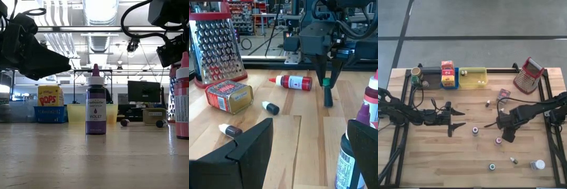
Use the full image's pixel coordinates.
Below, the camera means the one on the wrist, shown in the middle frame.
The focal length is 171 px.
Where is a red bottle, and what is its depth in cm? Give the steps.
Pixel: (293, 83)
Edges: (268, 80), (312, 84)
Apparent span = √((312 - 268)² + (84 - 80)²) = 44 px
Physical span ≈ 12.3 cm
Depth = focal length × physical span / apparent span = 171 × 12.3 / 44 = 47.8 cm
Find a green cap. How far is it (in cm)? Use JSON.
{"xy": [326, 82], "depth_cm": 35.7}
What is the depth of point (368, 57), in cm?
27.8
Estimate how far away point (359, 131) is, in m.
0.09
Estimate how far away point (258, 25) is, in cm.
495.4
